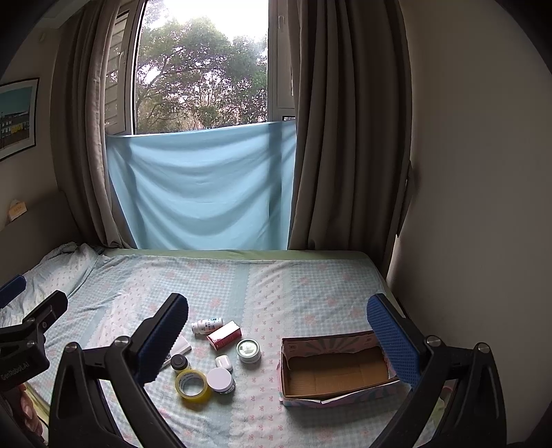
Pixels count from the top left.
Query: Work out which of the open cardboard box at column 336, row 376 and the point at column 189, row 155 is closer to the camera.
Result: the open cardboard box at column 336, row 376
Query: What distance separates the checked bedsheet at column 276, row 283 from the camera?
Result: 857 millimetres
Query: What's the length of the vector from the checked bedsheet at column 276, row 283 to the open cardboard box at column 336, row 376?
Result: 455 millimetres
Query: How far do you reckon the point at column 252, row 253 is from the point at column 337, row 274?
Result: 419 millimetres
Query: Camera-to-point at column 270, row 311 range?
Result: 728 millimetres
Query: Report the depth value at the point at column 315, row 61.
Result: 663 millimetres
